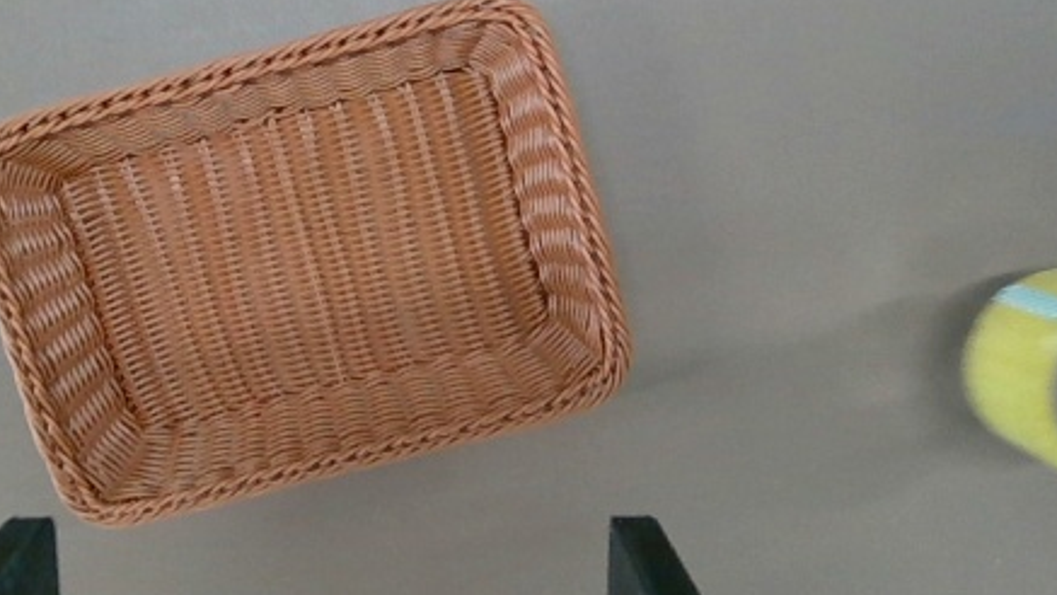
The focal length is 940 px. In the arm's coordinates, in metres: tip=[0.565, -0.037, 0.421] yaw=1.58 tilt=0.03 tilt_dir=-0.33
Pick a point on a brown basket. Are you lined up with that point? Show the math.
Brown basket: at (320, 257)
Spot straight below the gripper: (385, 207)
Gap right in the image ≈ -0.040 m
Gap up in the image ≈ -0.030 m
Image right, in the arm's axes = (cos(yaw), sin(yaw)) = (cos(1.58), sin(1.58)) = (-0.009, 1.000)
Image up, in the arm's axes = (-sin(yaw), cos(yaw)) = (-1.000, -0.009)
Move = gap right × image right + gap up × image up = -0.040 × (-0.009, 1.000) + (-0.030) × (-1.000, -0.009) = (0.030, -0.040) m
Target = tip + move = (0.565, -0.037) + (0.030, -0.040) = (0.595, -0.077) m
Length of the move = √(0.030² + (-0.040)²) = 0.050 m
Lined up (within 0.02 m)? 0.050 ≥ 0.02, so no
